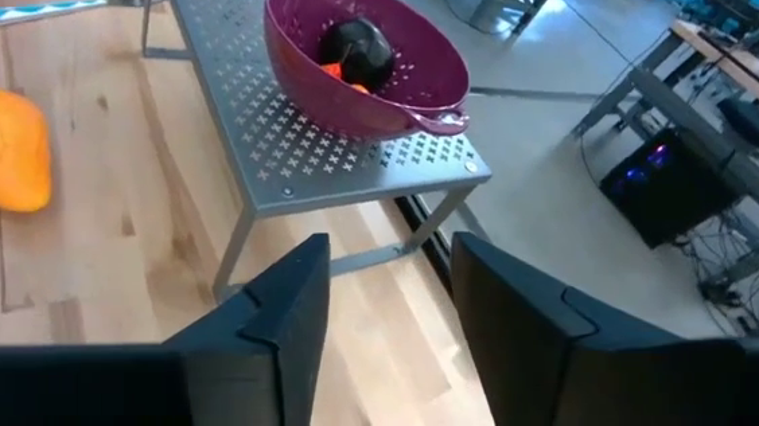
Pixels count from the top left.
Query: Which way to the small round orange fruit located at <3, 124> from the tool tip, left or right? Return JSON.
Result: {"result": "left"}
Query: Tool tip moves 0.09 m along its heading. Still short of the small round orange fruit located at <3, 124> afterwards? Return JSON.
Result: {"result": true}
